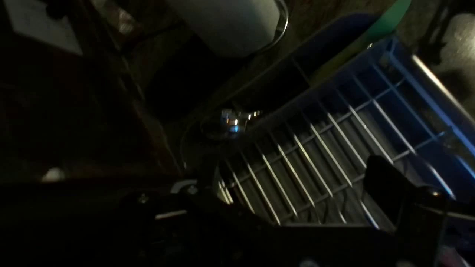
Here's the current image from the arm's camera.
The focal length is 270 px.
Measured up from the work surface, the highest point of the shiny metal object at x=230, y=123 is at 17 cm.
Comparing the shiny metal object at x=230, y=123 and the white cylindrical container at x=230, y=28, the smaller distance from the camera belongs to the shiny metal object.
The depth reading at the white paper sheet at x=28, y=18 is 50 cm.
